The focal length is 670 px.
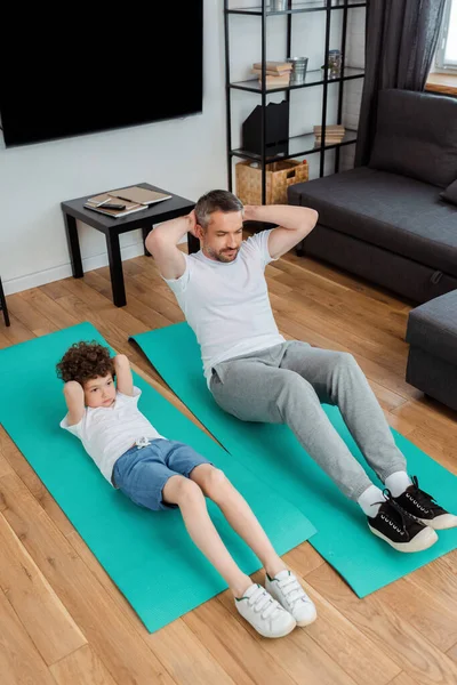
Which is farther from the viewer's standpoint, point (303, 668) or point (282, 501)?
point (282, 501)

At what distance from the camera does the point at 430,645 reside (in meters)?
1.67

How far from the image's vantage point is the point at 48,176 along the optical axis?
11.1 feet

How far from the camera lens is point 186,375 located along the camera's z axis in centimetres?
275

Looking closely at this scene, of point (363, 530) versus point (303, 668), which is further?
point (363, 530)

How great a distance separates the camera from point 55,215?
3.49 meters

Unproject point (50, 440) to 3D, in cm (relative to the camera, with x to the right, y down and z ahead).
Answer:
(-63, 35, 240)

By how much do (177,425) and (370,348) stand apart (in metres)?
0.99

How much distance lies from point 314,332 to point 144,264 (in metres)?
1.20

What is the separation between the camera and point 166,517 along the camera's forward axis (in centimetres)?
204

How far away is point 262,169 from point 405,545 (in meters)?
2.56

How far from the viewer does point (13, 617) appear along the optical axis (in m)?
1.78

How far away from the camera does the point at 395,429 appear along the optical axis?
2.43 m

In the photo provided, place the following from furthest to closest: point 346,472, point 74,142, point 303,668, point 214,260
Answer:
1. point 74,142
2. point 214,260
3. point 346,472
4. point 303,668

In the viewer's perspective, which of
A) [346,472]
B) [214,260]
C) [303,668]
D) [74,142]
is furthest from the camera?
[74,142]

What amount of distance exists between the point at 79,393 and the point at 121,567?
1.93ft

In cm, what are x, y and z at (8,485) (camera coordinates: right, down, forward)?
(-73, 47, 223)

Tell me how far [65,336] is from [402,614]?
1.93 metres

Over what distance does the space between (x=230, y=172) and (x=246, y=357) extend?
2.06 metres

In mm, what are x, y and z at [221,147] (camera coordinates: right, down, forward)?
(-44, -1153, 3982)

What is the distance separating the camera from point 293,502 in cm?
209

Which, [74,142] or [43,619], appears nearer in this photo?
[43,619]

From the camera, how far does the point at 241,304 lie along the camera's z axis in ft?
7.70
